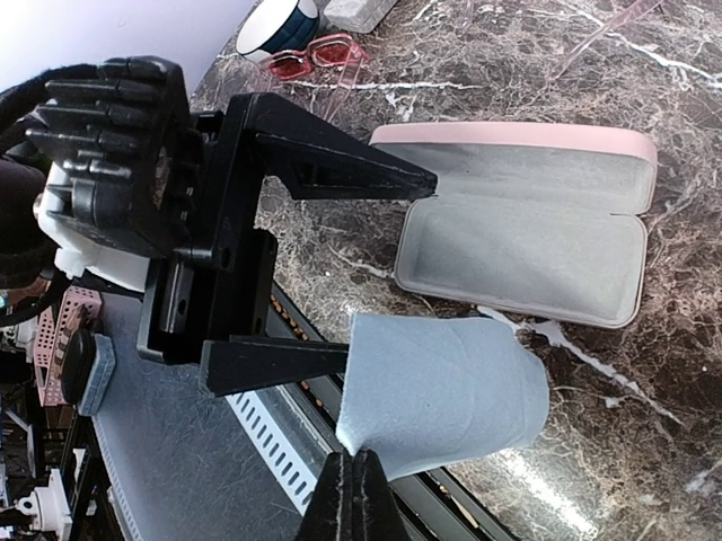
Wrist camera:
Question: The spot at column 141, row 338 and the spot at column 381, row 139: which is further from the camera? Answer in a sentence.
Answer: Of the spot at column 141, row 338 and the spot at column 381, row 139, the one with the larger depth is the spot at column 381, row 139.

Question: If I'm looking through this camera, how far away is the spot at column 269, row 517? Answer in a sentence.
Answer: From the lens, the spot at column 269, row 517 is about 29.7 centimeters away.

Question: Which is nearer in depth, the spot at column 278, row 81 or the spot at column 58, row 176? Answer in a sentence.
Answer: Weighing the spot at column 278, row 81 against the spot at column 58, row 176 for camera distance, the nearer is the spot at column 58, row 176.

